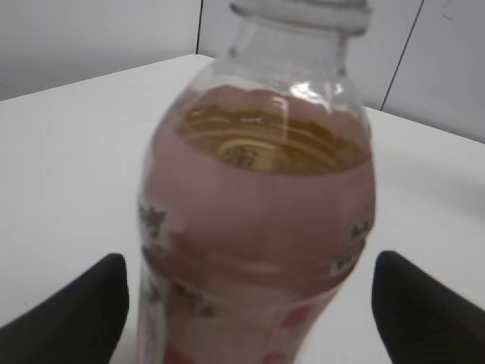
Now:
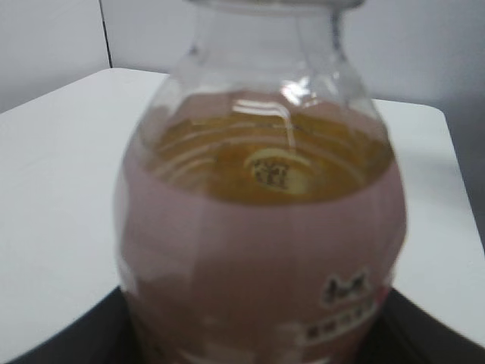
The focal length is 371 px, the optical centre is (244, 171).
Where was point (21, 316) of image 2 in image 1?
[129, 242]
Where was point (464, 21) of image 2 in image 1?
out of view
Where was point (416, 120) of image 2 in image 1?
[469, 157]
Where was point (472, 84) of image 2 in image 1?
out of view
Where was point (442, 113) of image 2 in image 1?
out of view
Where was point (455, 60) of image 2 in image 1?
out of view
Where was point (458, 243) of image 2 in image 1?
out of view
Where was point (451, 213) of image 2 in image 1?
out of view
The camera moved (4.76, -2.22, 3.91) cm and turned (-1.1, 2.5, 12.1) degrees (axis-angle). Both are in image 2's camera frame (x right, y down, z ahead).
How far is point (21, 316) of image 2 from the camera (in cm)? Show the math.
In image 1: (129, 242)
Lens distortion: small
Corrected for the turn = (129, 242) rotated by (1.1, -2.5, -12.1) degrees = (129, 260)
Parallax in x = 129 - 21 = 108 px
Pixels from centre = 129 - 244 = -115 px
Depth = (focal length × move right - pixels from centre × move ahead) / parallax = (371 × 4.76 - (-115) × 3.91) / 108 = (1765.96 - (-449.65)) / 108 = 2215.61 / 108 = 20.5 cm
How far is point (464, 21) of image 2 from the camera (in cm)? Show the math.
In image 1: out of view, so can't triangulate
Estimated depth ≈ 41.1 cm
